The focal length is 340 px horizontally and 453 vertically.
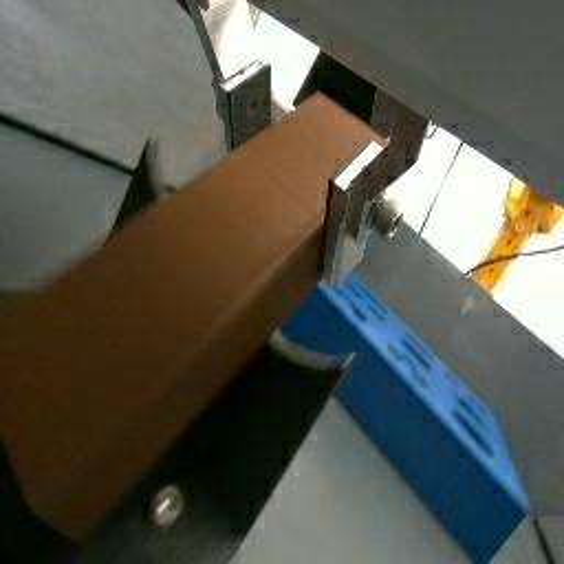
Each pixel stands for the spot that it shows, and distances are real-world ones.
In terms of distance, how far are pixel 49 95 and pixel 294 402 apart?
0.985 ft

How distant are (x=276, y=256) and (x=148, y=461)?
0.057 meters

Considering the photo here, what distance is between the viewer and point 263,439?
0.128m

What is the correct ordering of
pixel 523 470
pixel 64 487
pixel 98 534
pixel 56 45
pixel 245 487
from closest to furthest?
pixel 64 487, pixel 98 534, pixel 245 487, pixel 56 45, pixel 523 470

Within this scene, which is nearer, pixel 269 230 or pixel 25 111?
pixel 269 230

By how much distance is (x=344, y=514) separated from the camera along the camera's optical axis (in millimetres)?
197

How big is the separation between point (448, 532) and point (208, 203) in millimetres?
267

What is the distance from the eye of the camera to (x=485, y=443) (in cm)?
30.1

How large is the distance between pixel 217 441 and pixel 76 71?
1.010ft

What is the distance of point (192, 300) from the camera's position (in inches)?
3.80

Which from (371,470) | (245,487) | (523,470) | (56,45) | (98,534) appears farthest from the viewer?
(523,470)

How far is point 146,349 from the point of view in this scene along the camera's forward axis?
8.9 centimetres

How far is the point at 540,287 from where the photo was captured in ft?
3.745

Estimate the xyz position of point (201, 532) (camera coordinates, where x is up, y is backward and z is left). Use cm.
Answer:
(-6.9, -12.5, 2.7)

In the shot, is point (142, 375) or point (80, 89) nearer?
point (142, 375)

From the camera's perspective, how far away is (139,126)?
37.6 centimetres

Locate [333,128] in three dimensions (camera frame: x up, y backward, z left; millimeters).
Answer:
(47, -139, -24)

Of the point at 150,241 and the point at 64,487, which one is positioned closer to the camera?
the point at 64,487

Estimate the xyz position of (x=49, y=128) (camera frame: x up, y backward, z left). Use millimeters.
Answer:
(97, -287, 190)

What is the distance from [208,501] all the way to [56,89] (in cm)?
29.9

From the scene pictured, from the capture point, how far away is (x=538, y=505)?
1.386 ft

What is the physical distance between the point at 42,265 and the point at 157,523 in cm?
12.6

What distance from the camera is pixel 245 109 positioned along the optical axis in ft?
0.448
